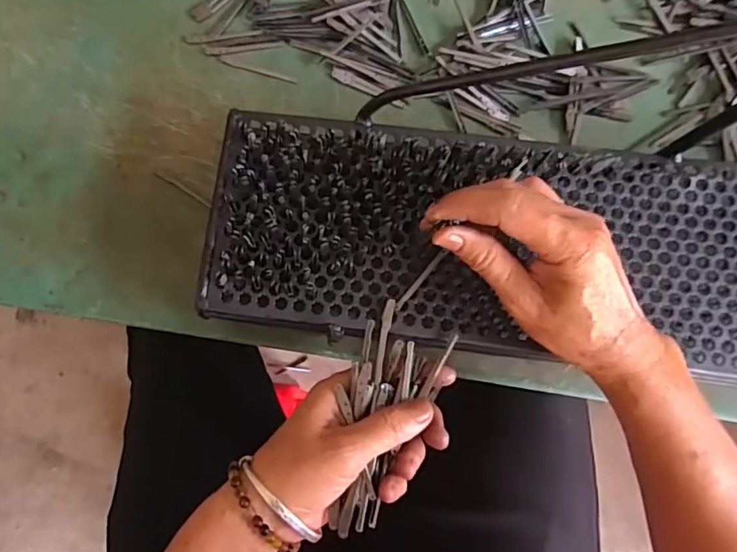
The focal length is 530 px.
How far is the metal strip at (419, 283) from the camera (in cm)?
33.9
